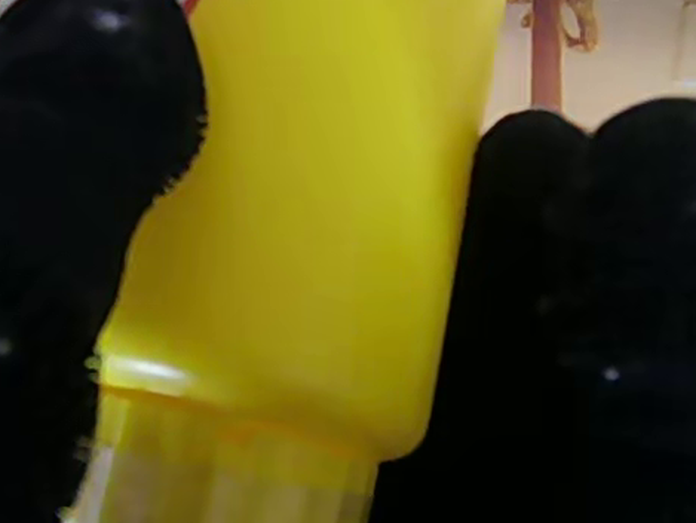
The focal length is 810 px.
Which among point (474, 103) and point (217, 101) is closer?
point (217, 101)

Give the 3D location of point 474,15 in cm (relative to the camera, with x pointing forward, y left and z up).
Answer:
(12.6, -1.8, 3.6)

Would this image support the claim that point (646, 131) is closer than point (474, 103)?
Yes

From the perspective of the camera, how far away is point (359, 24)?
111 mm

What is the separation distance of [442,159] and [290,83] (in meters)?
0.024

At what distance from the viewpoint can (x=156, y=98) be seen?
86 millimetres

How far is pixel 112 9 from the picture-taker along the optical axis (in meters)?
0.083

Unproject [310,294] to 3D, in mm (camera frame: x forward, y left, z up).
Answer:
(100, 5, -4)

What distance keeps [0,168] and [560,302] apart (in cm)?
6.4

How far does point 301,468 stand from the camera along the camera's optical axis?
9.8 cm

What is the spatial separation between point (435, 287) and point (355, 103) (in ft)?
0.087

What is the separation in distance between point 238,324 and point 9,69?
0.038 m

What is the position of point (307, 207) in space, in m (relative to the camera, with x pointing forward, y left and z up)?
(0.102, 0.005, 0.007)

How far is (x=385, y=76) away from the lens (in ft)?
0.364

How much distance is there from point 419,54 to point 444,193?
0.019 meters

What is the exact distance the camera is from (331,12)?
110 millimetres

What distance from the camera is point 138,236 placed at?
0.318 feet

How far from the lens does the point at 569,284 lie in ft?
0.321

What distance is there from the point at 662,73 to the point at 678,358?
262 mm

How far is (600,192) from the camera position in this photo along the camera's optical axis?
0.094 meters
